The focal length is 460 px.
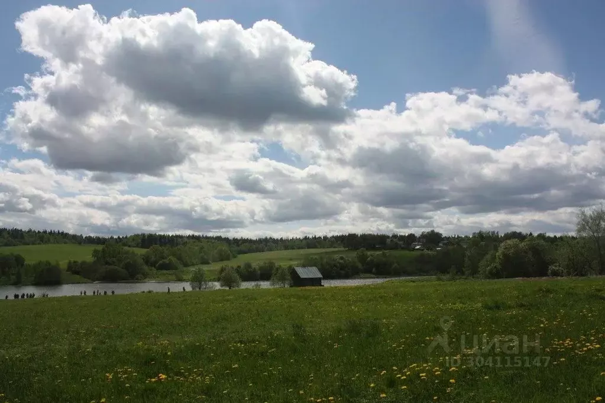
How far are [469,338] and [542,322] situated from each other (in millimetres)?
3737

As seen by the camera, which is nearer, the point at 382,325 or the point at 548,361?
the point at 548,361

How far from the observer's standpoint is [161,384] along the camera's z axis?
11562 mm

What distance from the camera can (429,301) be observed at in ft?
93.3

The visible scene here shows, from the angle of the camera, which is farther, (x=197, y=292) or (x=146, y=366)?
(x=197, y=292)

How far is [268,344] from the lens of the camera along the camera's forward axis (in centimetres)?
1602

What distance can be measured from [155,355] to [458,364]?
9.19m

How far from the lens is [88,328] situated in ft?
77.8

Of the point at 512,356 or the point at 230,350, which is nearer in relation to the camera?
the point at 512,356

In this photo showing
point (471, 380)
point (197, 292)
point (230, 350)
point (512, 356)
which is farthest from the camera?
point (197, 292)

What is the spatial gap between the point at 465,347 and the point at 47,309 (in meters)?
33.0

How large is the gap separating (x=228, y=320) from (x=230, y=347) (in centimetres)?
944

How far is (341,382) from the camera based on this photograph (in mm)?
10523

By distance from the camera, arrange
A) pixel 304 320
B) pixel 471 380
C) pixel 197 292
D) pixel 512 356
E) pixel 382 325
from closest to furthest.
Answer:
pixel 471 380 < pixel 512 356 < pixel 382 325 < pixel 304 320 < pixel 197 292

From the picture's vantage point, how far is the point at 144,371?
13.1 meters

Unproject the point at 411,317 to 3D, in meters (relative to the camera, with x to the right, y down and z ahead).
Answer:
(4.95, 5.29, 21.11)

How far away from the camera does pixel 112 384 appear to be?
11.7 metres

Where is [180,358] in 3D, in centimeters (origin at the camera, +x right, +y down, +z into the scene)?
(-388, 501, 1480)

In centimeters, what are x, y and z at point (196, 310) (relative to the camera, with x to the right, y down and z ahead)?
(-705, 722, 3072)

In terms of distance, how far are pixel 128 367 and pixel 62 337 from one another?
9.74 m

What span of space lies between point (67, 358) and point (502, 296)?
23220mm

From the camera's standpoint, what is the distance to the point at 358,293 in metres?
37.7

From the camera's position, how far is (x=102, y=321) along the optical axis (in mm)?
26719
